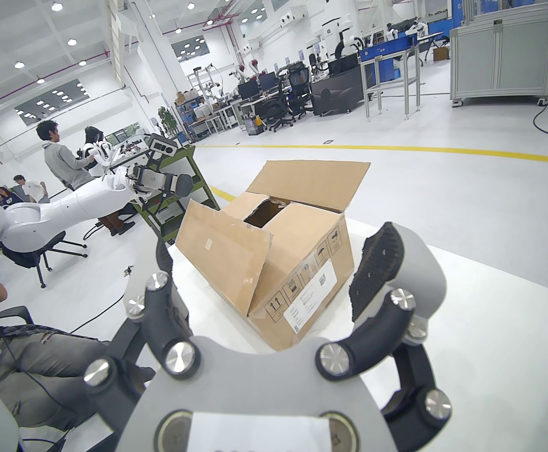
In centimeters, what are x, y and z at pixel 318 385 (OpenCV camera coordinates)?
(1.4, 4.5, 5.2)

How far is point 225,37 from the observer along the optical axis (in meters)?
5.954

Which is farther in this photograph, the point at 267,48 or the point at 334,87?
the point at 267,48

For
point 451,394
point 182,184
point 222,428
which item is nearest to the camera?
point 222,428

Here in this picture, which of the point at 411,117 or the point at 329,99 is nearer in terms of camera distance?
the point at 411,117

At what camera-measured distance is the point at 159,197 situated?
6.359 ft

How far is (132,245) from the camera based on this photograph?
7.655 ft

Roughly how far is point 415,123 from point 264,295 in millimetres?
3162

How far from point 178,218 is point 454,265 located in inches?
85.61

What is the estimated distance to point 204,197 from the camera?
2232 millimetres

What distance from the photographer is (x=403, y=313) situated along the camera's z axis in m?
0.062

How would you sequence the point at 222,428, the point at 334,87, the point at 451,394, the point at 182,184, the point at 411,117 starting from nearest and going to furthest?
the point at 222,428 → the point at 451,394 → the point at 182,184 → the point at 411,117 → the point at 334,87

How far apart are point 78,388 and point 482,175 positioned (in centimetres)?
251.4

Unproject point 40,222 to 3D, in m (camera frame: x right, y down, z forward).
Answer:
(-0.618, 0.014, 0.521)

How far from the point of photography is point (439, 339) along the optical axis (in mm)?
289

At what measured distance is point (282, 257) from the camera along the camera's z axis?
0.331m

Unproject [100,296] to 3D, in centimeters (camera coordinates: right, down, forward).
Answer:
(-143.5, 68.9, 171.0)

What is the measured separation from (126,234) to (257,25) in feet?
22.470

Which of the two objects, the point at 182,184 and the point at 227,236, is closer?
the point at 227,236

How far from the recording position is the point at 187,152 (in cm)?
183.0

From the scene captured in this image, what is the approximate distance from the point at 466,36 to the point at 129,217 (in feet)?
16.406

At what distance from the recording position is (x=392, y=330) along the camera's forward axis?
61 mm

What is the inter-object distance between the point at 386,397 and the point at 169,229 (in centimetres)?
203.4
